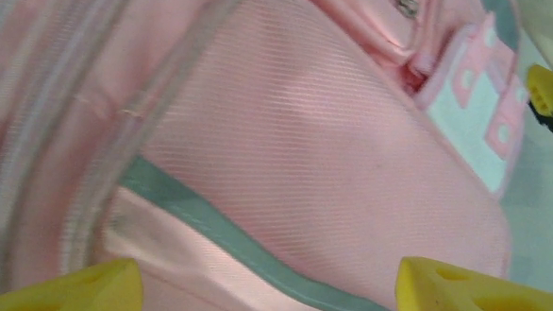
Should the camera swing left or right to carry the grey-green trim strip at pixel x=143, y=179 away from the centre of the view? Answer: right
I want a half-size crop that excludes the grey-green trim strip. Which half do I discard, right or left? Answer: left
